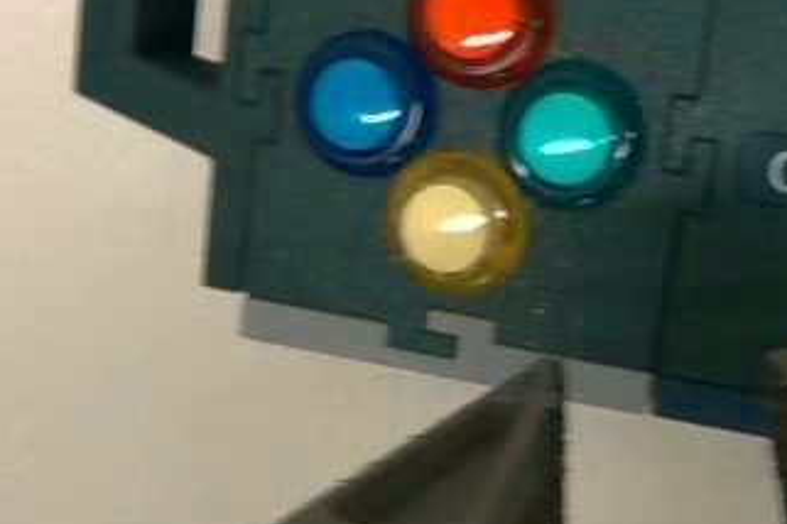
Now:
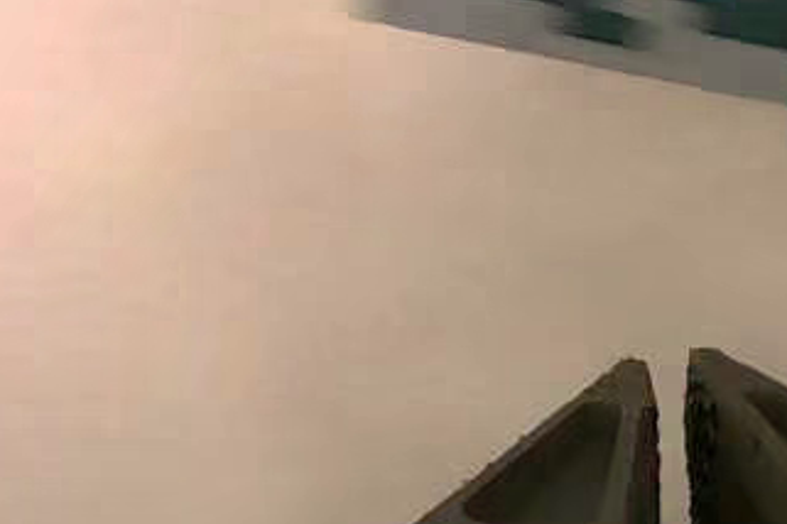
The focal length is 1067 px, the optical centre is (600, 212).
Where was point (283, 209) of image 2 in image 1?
hidden
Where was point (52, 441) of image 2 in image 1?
hidden
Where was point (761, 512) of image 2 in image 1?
on the gripper
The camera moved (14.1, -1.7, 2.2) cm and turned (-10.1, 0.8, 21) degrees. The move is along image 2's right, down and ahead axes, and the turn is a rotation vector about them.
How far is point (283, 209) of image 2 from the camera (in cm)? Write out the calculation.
Same point in image 1: hidden, so can't triangulate
Estimated depth: about 31.3 cm
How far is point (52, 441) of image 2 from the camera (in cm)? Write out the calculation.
Same point in image 1: hidden, so can't triangulate
Estimated depth: about 34.7 cm
